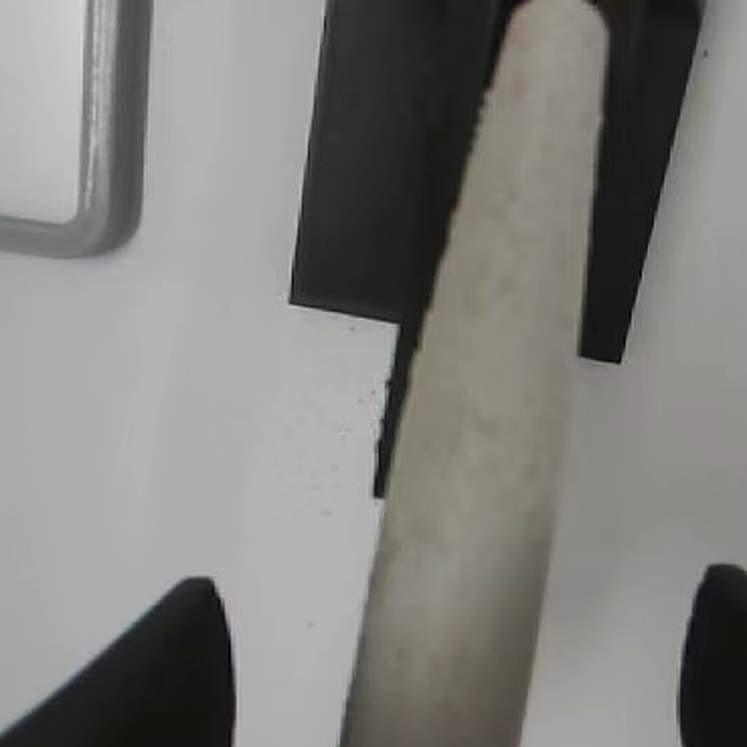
[request] What is the separation between the fingertips and the knife handle near (468,507), in mm? Just the number.
[reply] 38
